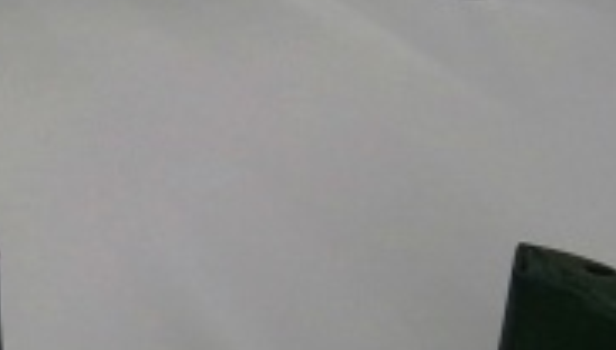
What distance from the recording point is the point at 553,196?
217 millimetres

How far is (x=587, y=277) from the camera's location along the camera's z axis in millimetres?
90

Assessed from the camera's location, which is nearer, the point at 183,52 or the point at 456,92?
the point at 456,92

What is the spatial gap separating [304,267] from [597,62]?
0.122 meters

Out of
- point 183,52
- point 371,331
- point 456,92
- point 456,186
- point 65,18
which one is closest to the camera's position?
point 371,331

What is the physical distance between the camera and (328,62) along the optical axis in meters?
0.266

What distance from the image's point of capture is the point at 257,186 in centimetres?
22.6

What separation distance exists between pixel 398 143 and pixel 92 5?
150mm

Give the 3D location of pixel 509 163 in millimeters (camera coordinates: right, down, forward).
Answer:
(57, -3, 226)

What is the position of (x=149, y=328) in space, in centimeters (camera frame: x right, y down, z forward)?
(-4.3, 4.1, 19.2)

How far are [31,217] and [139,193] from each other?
3.5 cm

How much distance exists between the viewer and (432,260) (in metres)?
0.203

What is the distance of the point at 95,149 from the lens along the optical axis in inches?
9.50

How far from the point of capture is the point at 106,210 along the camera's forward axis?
0.729ft

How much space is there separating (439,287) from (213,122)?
0.311 feet

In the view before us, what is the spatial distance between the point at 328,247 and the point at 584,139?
83 millimetres

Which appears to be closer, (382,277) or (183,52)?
(382,277)

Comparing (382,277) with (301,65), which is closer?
(382,277)

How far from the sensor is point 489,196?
0.218 meters

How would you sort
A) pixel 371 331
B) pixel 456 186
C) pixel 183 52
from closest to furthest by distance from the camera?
pixel 371 331 < pixel 456 186 < pixel 183 52

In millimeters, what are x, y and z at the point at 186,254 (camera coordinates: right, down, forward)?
(-35, 23, 209)

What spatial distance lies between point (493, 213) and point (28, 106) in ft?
0.538

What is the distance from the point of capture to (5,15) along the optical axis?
0.304 metres
